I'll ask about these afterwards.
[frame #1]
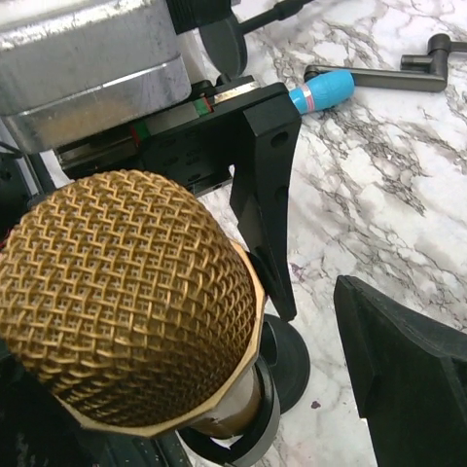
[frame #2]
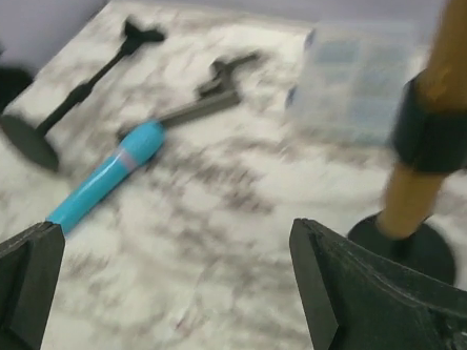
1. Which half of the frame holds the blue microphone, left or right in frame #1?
right
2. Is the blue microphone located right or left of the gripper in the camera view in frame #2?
left
